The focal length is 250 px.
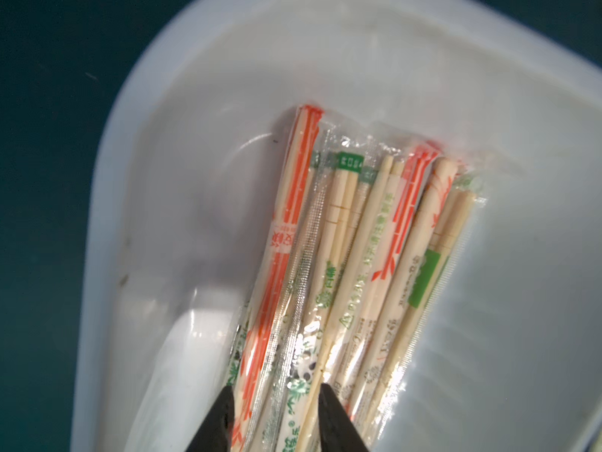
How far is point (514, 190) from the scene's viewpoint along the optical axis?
132mm

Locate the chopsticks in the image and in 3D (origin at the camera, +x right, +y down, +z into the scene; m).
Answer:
(349, 255), at (0.021, 0.012, 0.114)

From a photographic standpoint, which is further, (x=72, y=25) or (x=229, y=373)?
(x=229, y=373)

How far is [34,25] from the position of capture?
8.1 cm

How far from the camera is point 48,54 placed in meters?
0.083

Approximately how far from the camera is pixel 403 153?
0.113m

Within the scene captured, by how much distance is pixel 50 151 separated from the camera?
0.089 m

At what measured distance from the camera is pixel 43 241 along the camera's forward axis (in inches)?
3.73

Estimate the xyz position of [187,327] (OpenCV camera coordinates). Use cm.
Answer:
(-5.6, 4.7, 11.7)

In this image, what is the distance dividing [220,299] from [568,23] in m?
0.194

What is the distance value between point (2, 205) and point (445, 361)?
225 millimetres

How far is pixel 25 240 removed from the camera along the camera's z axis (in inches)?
3.65

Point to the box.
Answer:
[174,195]

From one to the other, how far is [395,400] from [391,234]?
0.102 meters

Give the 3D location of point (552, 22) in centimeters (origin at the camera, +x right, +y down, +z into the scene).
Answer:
(10.7, -8.2, 12.4)

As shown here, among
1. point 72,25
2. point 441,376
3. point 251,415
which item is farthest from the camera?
point 441,376

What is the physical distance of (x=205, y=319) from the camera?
0.388 ft

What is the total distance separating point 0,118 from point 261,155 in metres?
0.096

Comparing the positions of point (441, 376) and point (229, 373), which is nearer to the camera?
point (229, 373)
